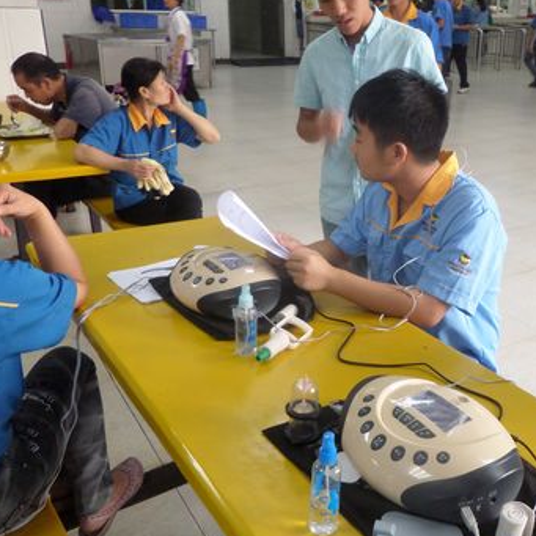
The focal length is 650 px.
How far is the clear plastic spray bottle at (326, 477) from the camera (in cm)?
78.9
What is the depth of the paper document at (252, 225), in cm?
150.4
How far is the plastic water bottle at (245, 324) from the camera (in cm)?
122.6
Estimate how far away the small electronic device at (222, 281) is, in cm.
148.2
